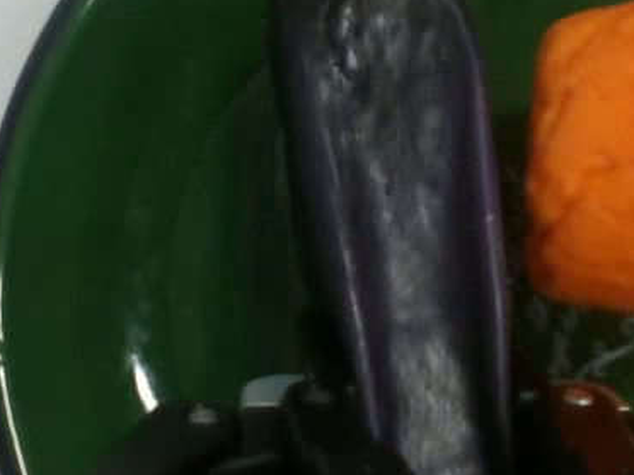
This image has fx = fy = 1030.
**What distance is the spot at (496, 434) from the camera at (cm)?**
15.0

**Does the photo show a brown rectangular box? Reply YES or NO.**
NO

**What's the z-distance of the spot at (254, 242) from the camera (cm)?**
23.4

**depth from camera for the dark purple eggplant @ (399, 268)
Use cm.**
15.2

